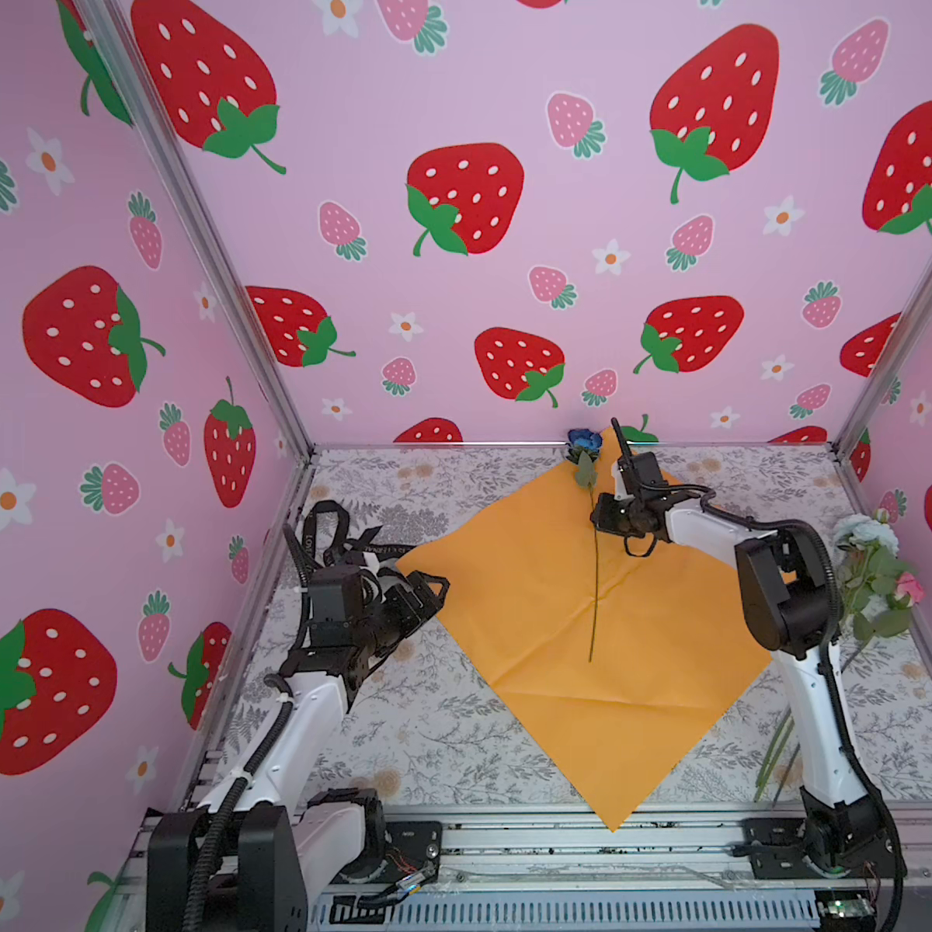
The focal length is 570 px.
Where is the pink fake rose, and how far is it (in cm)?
(908, 591), 96.1 cm
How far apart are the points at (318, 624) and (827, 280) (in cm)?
99.5
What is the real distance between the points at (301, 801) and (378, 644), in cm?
25.2
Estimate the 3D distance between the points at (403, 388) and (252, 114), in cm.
49.9
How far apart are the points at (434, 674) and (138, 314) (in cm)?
67.0
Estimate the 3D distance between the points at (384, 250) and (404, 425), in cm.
38.5
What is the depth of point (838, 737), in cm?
64.4
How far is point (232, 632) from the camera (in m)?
1.007
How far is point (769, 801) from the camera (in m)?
0.799
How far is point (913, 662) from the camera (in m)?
0.932
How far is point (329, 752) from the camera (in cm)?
84.1
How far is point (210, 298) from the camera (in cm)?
94.9
